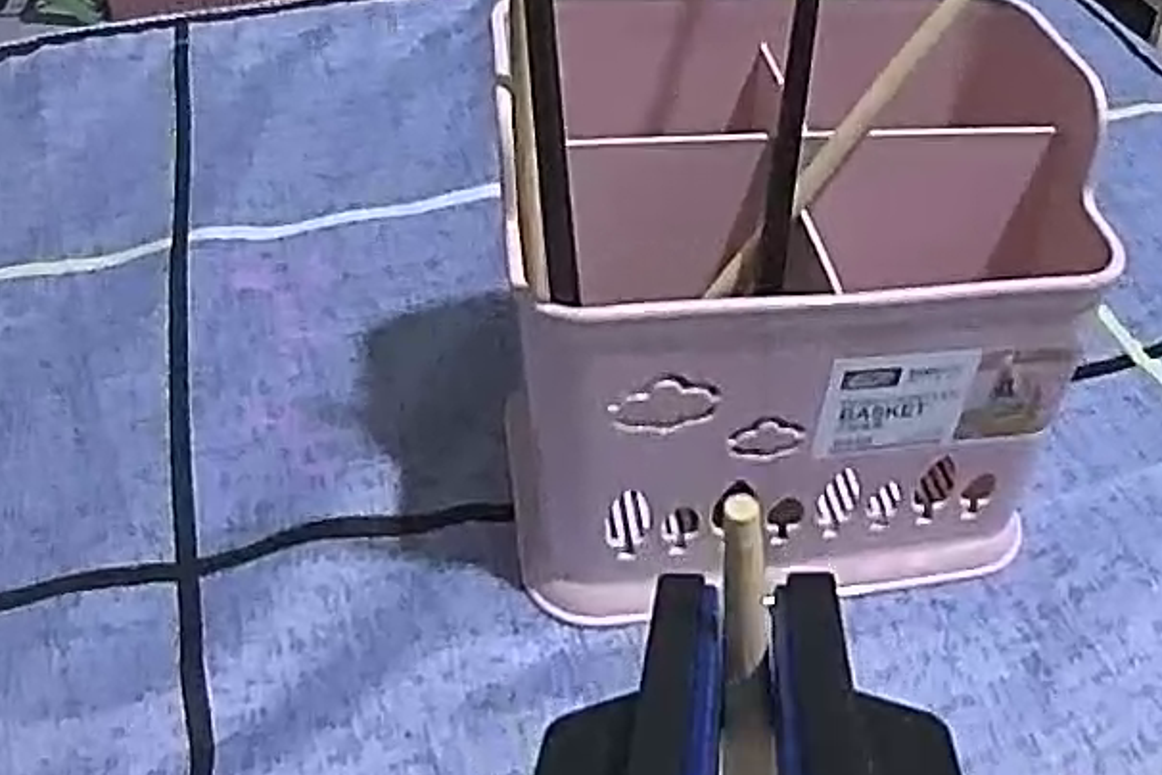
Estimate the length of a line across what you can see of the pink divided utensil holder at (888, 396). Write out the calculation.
Real size ≈ 13.9 cm
Edges: (517, 309), (1112, 283)
Size in pixels = sqrt((1112 - 517)^2 + (309 - 283)^2) = 596 px
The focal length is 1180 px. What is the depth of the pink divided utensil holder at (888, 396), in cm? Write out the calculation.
Distance from the camera = focal length * real size / size in pixels = 1180 * 13.9 / 596 = 27.5 cm
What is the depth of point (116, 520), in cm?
30.9
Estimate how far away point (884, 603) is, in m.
0.33
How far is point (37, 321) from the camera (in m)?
0.37
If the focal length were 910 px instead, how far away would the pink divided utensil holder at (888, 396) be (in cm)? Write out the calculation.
Distance from the camera = focal length * real size / size in pixels = 910 * 13.9 / 596 = 21.2 cm
